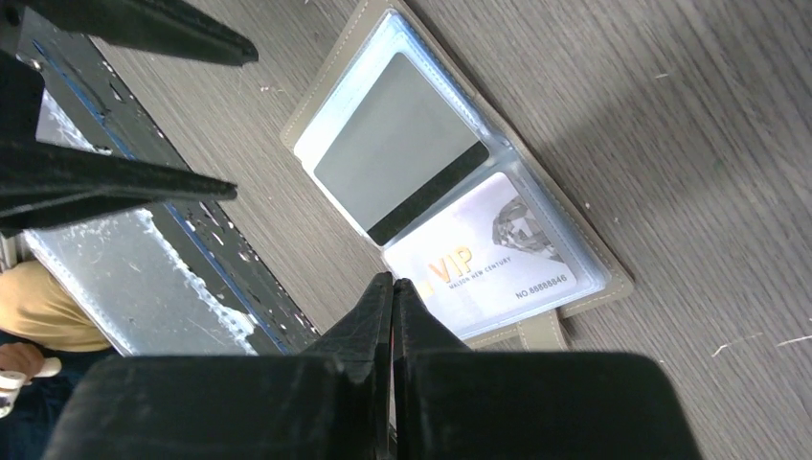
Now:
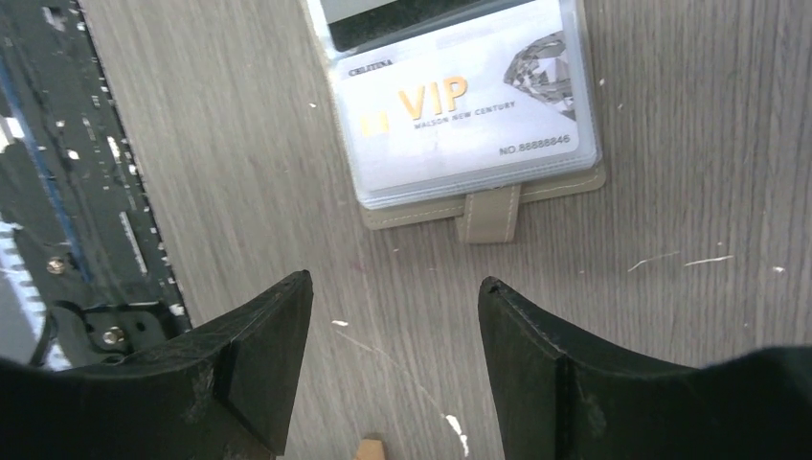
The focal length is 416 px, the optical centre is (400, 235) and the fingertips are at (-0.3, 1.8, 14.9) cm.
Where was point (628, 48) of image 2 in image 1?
[596, 173]
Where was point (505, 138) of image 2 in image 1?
[515, 285]
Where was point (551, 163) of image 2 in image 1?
[562, 297]
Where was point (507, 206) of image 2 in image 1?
[551, 328]
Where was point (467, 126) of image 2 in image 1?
[485, 281]
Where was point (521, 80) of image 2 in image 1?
[506, 239]
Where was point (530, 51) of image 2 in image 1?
[502, 216]
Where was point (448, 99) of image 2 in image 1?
[462, 264]
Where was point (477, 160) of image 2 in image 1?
[503, 305]
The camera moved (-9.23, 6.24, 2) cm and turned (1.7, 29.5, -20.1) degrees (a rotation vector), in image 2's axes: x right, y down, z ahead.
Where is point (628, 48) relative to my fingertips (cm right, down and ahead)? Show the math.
Match in image 1: (596, 173)
Lens distortion: small
Without the rotation = (596, 173) rotated by (-1.7, -29.5, 20.1) degrees = (379, 220)
Disparity in x = 379 - 628 = -249 px
Pixels from centre = 379 - 400 = -21 px
Depth = (focal length · move right - pixels from centre · move ahead) / disparity = (416 · (-9.23) - (-21) · 2) / (-249) = (-3839.68 - (-42)) / (-249) = -3797.68 / (-249) = 15.3 cm
Right of the camera ≈ 8.5 cm
Down from the camera ≈ -7.0 cm
Offset = (right, down, depth) - fingertips = (8.5, -7.0, 15.3) - (-0.3, 1.8, 14.9) = (8.8, -8.8, 0.4) cm
Would closing now pinch that exact spot? no
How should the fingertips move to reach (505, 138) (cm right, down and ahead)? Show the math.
Match in image 1: (515, 285)
Lens distortion: small
Without the rotation = (515, 285) rotated by (-1.7, -29.5, 20.1) degrees = (273, 296)
Disparity in x = 273 - 505 = -232 px
Pixels from centre = 273 - 400 = -127 px
Depth = (focal length · move right - pixels from centre · move ahead) / disparity = (416 · (-9.23) - (-127) · 2) / (-232) = (-3839.68 - (-254)) / (-232) = -3585.68 / (-232) = 15.5 cm
Right of the camera = (x - centre x) · depth / focal length = (505 - 400) · 15.5 / 416 = 3.9 cm
Down from the camera = (y - centre y) · depth / focal length = (138 - 235) · 15.5 / 416 = -3.6 cm
Offset = (right, down, depth) - fingertips = (3.9, -3.6, 15.5) - (-0.3, 1.8, 14.9) = (4.2, -5.4, 0.6) cm
Would closing now pinch that exact spot? no
